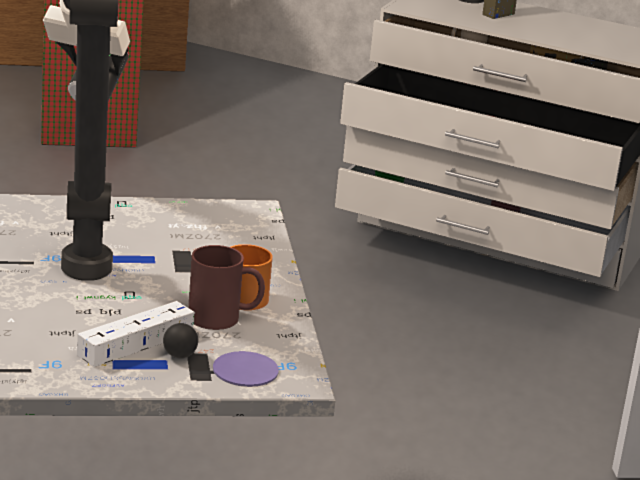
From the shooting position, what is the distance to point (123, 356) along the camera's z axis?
249.2 cm

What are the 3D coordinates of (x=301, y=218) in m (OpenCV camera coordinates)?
(-0.049, -0.057, 4.466)

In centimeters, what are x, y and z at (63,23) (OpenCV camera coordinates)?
(-43.3, -36.5, 283.8)

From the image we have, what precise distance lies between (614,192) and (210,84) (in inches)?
69.12

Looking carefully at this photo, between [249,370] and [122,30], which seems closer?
[249,370]

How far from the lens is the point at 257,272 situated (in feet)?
8.490

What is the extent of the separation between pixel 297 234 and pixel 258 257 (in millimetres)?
1677

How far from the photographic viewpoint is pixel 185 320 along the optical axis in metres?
2.555

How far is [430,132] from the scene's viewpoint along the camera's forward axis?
4032mm

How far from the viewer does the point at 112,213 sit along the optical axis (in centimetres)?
293.9

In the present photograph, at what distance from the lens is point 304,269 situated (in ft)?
13.761

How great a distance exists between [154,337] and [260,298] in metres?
0.185

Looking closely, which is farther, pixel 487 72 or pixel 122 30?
pixel 487 72

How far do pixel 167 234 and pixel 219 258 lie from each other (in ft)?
0.918

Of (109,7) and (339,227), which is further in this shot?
(339,227)

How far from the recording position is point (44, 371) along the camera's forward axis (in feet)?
7.989

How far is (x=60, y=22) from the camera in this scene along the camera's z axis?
9.315 ft
